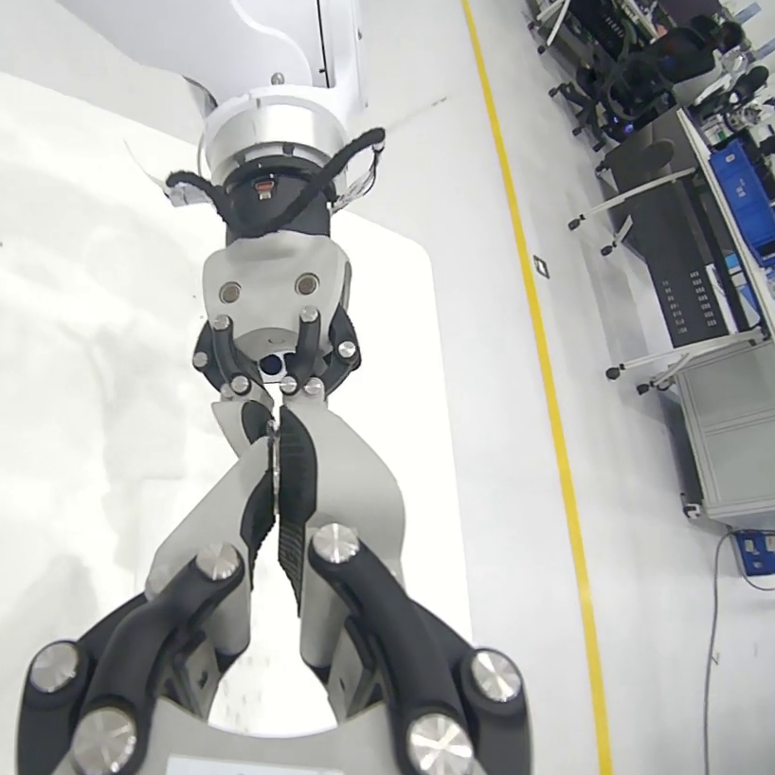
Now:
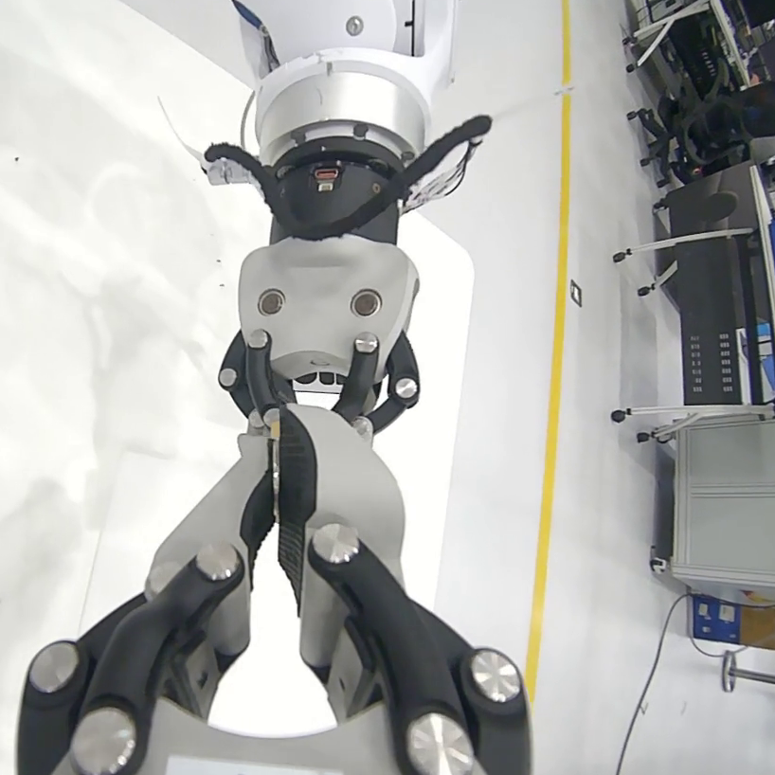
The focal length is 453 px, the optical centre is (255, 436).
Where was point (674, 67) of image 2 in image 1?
[582, 38]
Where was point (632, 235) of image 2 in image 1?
[581, 201]
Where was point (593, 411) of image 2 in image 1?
[587, 374]
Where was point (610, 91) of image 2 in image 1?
[528, 75]
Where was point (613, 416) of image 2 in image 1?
[608, 374]
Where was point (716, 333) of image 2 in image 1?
[687, 274]
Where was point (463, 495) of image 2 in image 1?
[480, 480]
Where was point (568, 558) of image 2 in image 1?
[600, 521]
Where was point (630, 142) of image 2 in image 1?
[558, 117]
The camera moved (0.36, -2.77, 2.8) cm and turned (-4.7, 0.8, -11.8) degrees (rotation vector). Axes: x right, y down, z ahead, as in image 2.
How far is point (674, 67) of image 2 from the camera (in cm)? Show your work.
In image 1: (582, 38)
Lens distortion: too large to triangulate
Depth by eye ≈ 353.7 cm
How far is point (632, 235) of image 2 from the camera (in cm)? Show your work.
In image 1: (581, 201)
Lens distortion: too large to triangulate
Depth by eye ≈ 286.1 cm
